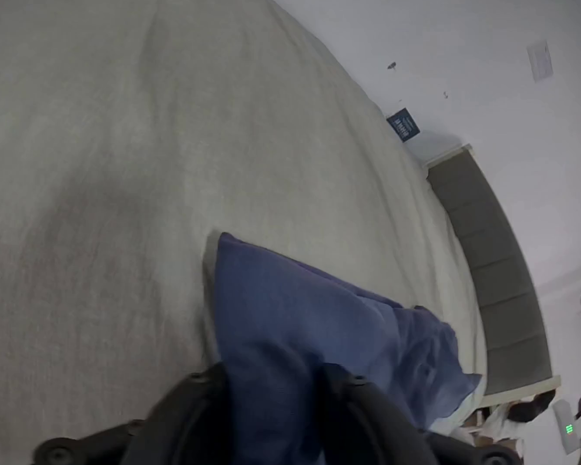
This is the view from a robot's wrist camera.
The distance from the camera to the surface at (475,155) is 1197mm.
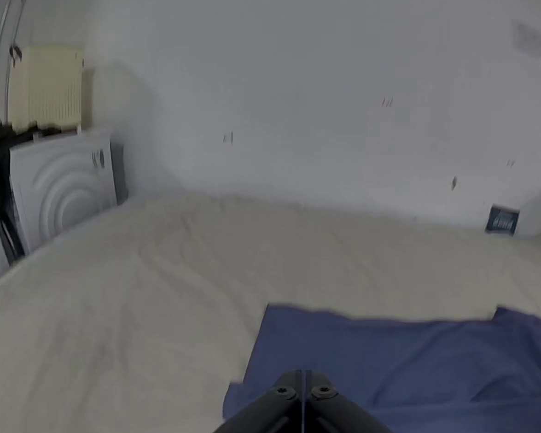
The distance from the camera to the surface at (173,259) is 569mm.
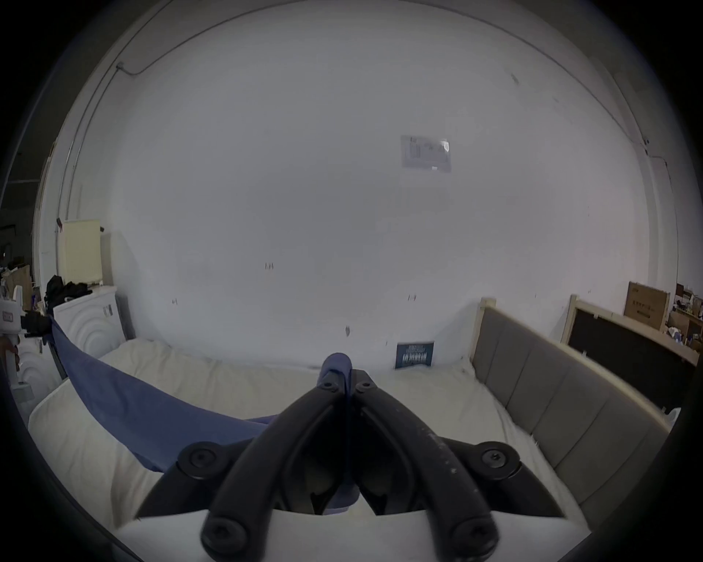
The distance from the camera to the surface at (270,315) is 876mm.
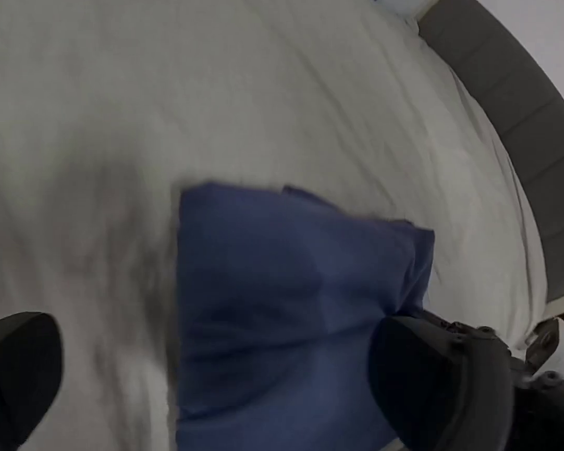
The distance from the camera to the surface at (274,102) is 245mm.
